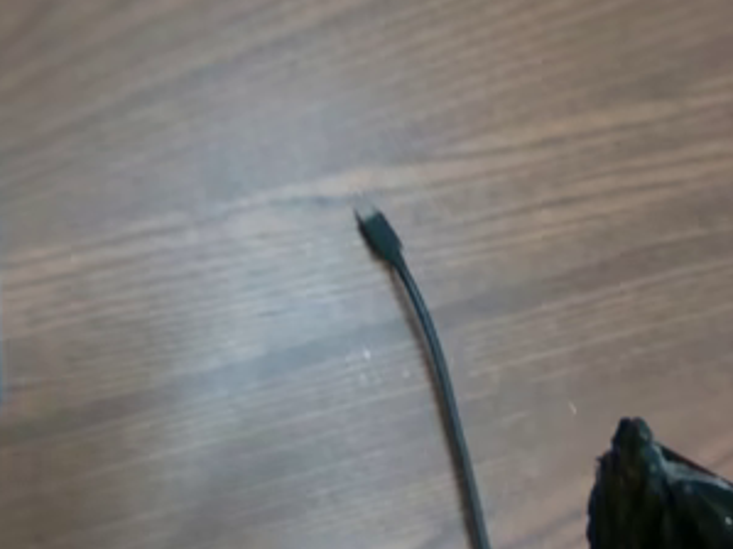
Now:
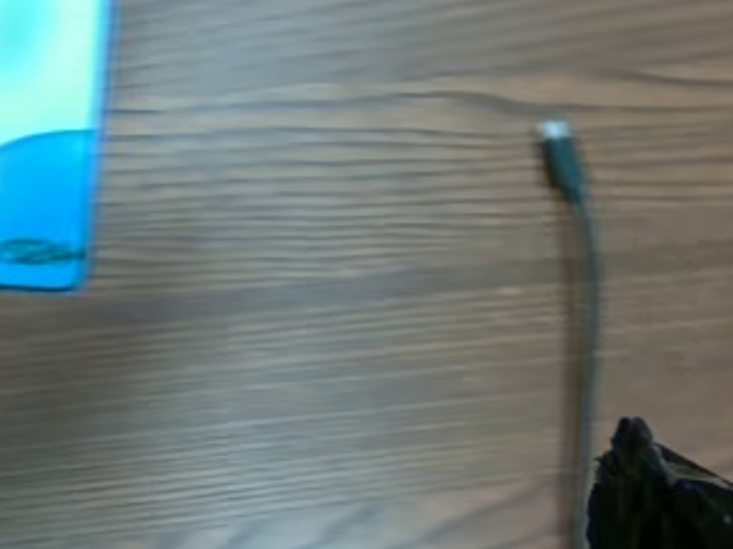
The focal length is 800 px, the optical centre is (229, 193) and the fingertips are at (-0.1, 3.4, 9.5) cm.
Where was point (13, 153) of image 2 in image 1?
out of view
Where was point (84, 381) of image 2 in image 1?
[6, 495]
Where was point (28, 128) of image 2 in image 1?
out of view
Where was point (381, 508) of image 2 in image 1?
out of view
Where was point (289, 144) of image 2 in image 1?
[148, 267]
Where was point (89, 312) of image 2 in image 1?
[2, 433]
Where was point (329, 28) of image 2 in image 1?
[163, 172]
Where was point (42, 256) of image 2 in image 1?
out of view
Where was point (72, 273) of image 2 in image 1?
out of view
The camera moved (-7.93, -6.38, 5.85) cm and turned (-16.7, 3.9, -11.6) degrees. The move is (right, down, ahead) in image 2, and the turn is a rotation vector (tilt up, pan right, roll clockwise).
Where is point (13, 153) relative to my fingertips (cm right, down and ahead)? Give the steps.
Match in image 1: out of view, so can't triangulate
Estimated depth ≈ 27.1 cm
Right of the camera = (x - centre x) * depth / focal length = (13 - 229) * 27.1 / 800 = -7.3 cm
Down from the camera = (y - centre y) * depth / focal length = (153 - 193) * 27.1 / 800 = -1.4 cm
Offset = (right, down, depth) - fingertips = (-7.3, -1.4, 27.1) - (-0.1, 3.4, 9.5) = (-7.2, -4.8, 17.6) cm
Between the fingers? no
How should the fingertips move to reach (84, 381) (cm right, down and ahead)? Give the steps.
Match in image 1: (6, 495)
Lens distortion: small
With the camera's turn undone = (6, 495) rotated by (16.7, -3.9, 11.6) degrees = (-71, 200)
Disparity in y = 200 - 381 = -181 px
Pixels from centre = 200 - 193 = 7 px
Depth = (focal length * move down - pixels from centre * move ahead) / disparity = (800 * (-6.38) - 7 * 5.85) / (-181) = (-5104 - 40.95) / (-181) = -5144.95 / (-181) = 28.4 cm
Right of the camera = (x - centre x) * depth / focal length = (84 - 229) * 28.4 / 800 = -5.1 cm
Down from the camera = (y - centre y) * depth / focal length = (381 - 193) * 28.4 / 800 = 6.7 cm
Offset = (right, down, depth) - fingertips = (-5.1, 6.7, 28.4) - (-0.1, 3.4, 9.5) = (-5.0, 3.3, 18.9) cm
Between the fingers? no
